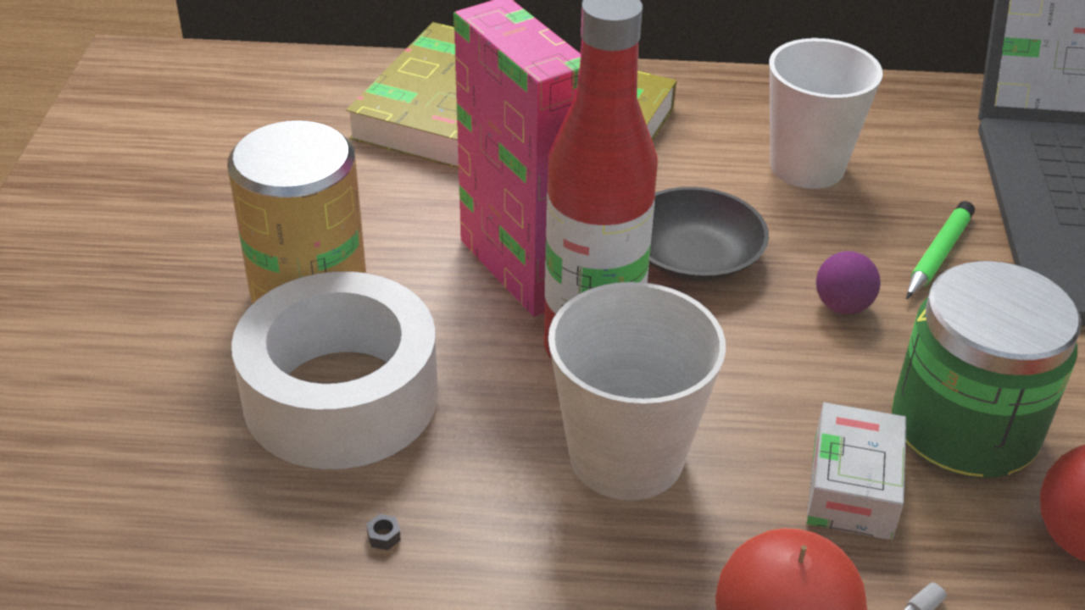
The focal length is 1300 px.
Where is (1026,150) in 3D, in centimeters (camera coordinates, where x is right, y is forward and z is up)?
(35.2, 94.7, 11.3)

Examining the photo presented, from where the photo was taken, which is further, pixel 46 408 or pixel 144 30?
pixel 144 30

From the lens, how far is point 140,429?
742mm

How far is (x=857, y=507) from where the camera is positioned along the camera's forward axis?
68.1 cm

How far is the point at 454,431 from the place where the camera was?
0.745 meters

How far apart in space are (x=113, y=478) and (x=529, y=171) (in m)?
0.288

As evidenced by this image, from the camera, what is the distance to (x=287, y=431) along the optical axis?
2.322 ft

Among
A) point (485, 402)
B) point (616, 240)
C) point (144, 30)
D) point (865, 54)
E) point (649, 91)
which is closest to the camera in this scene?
point (616, 240)

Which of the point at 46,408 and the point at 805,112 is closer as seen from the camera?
the point at 46,408

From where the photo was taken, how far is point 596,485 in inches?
27.86

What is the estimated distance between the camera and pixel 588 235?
2.329 feet

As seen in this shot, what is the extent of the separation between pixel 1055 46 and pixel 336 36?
2.283ft

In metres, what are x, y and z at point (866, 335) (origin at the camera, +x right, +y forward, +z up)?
(0.202, 0.812, -0.019)

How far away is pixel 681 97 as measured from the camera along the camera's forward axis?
101.4 cm

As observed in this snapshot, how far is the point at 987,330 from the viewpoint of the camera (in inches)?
26.62

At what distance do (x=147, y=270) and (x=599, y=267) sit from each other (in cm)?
31.4

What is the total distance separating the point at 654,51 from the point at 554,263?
2.060 ft
